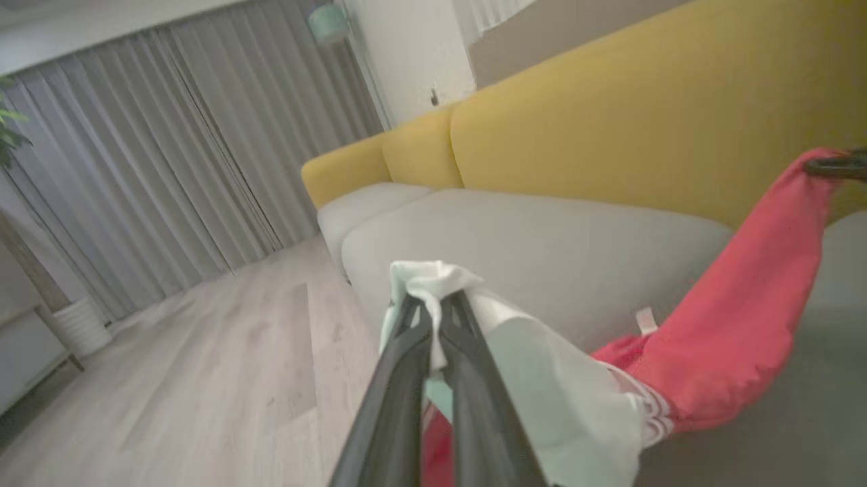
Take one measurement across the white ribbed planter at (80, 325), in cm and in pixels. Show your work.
Real size ≈ 35.3 cm
Opposite edges: (69, 306), (95, 350)
Apparent size = √((95 − 69)² + (350 − 306)²) = 51 px
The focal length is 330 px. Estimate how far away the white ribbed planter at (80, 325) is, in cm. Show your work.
Distance = focal length × real size ÷ apparent size = 330 × 35.3 ÷ 51 = 228.4 cm
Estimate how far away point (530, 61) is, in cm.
122.8
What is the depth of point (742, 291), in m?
0.232
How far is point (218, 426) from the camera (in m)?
1.044
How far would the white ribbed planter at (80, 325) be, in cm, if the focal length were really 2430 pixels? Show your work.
Distance = focal length × real size ÷ apparent size = 2430 × 35.3 ÷ 51 = 1681.9 cm
